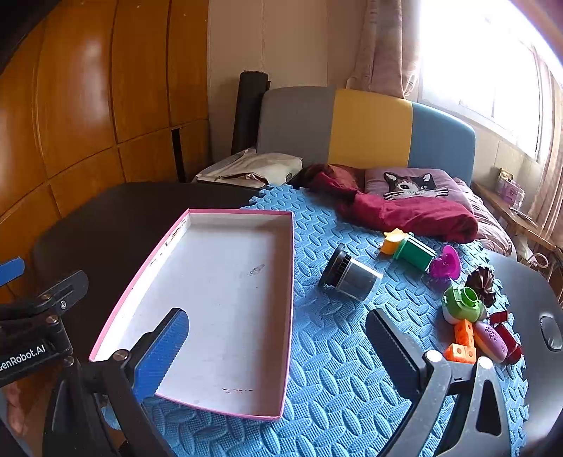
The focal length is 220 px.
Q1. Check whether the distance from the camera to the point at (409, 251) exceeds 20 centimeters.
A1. Yes

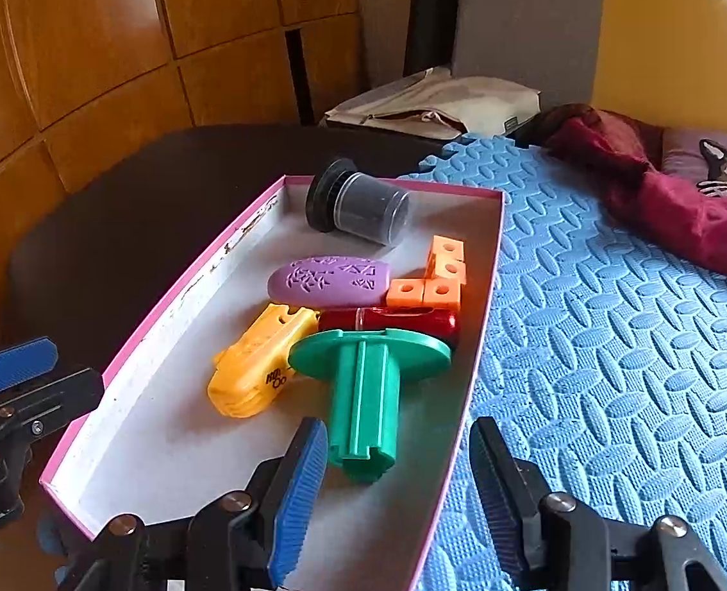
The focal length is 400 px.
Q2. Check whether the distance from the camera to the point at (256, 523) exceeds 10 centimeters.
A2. No

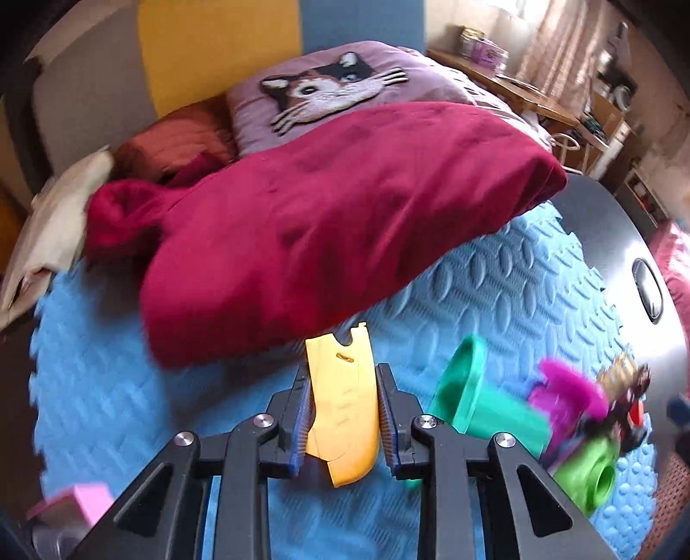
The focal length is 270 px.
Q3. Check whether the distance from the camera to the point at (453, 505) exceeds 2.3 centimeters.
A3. Yes

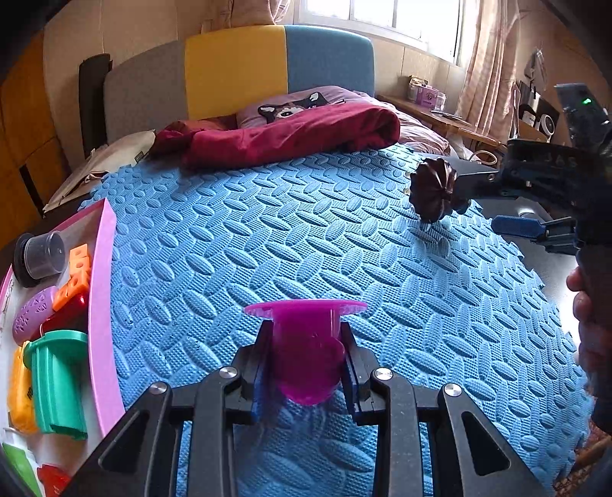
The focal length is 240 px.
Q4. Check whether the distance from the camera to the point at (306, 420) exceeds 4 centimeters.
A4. Yes

